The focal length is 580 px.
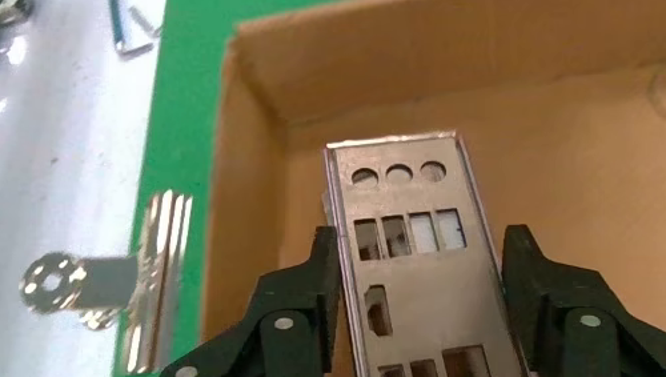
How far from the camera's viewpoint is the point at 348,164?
18.6cm

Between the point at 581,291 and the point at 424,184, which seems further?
the point at 424,184

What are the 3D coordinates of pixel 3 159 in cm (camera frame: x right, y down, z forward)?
(-24.7, -2.1, 45.9)

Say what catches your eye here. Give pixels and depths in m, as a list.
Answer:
- plate (414, 304): 0.157 m
- box (641, 289): 0.188 m

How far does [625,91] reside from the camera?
0.220 metres

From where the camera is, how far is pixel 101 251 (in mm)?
397

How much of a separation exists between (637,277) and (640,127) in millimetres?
60

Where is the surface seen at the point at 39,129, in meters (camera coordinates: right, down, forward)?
(-0.221, -0.043, 0.462)

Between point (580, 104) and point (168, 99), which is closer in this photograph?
point (580, 104)

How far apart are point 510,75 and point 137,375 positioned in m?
0.181

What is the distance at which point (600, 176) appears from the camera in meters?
0.210

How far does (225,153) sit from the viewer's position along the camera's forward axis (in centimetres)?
20.6

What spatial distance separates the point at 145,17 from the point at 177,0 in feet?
0.631

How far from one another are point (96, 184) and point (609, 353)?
389 millimetres

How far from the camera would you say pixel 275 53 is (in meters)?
0.215

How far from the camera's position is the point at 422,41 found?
0.211 meters

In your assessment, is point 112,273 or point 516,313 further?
point 112,273

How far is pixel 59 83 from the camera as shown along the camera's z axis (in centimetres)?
47.8
